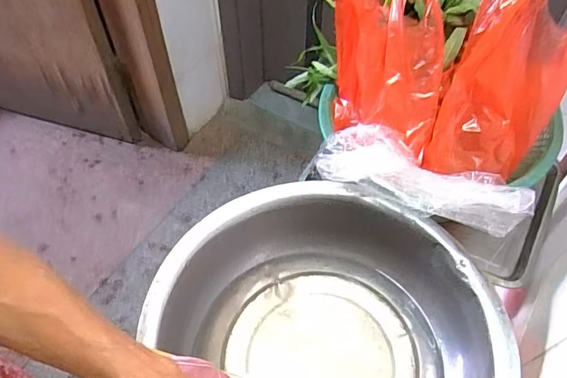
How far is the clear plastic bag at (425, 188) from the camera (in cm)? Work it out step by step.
Opposite edges: (325, 140), (530, 216)
Real size ≈ 29.6 cm
Size in the image = sqrt((530 - 325)^2 + (216 - 140)^2) = 219 px
Focal length ≈ 460 px
Distance = focal length * real size / size in the image = 460 * 29.6 / 219 = 62.2 cm
